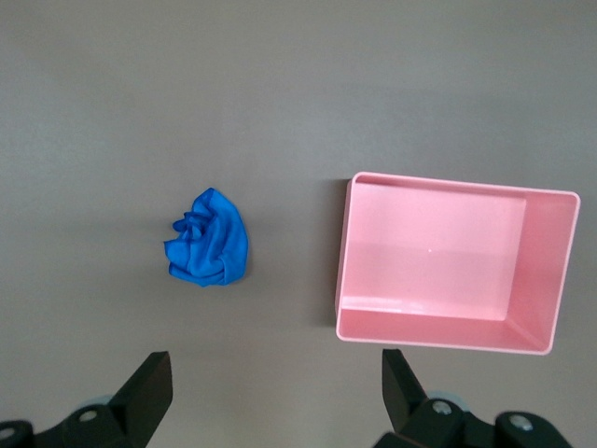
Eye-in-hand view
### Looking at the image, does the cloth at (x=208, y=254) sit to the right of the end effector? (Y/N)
N

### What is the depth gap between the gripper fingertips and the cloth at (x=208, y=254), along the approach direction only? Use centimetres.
39.4 cm

